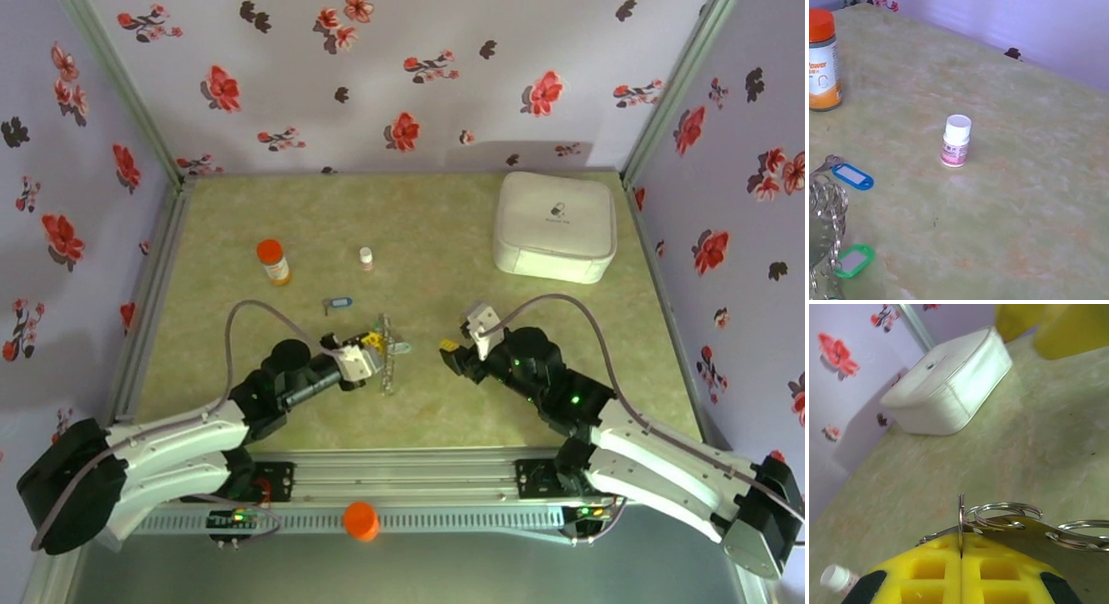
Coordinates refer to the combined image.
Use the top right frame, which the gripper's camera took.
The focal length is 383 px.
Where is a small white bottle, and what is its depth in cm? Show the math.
Position in the image: (956, 139)
Endpoints: (950, 165), (961, 114)
Size in the image = sqrt((961 - 950)^2 + (165 - 114)^2) = 52 px
Real size ≈ 5.5 cm
Distance = focal length * real size / size in the image = 383 * 5.5 / 52 = 40.5 cm
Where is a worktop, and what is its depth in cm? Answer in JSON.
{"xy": [1058, 226], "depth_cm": 36.4}
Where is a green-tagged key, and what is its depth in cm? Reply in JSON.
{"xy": [850, 261], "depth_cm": 32.3}
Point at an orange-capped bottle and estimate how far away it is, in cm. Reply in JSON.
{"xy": [815, 60], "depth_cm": 43.8}
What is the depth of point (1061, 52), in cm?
59.3
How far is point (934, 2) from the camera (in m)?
0.708
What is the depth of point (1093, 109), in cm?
51.8
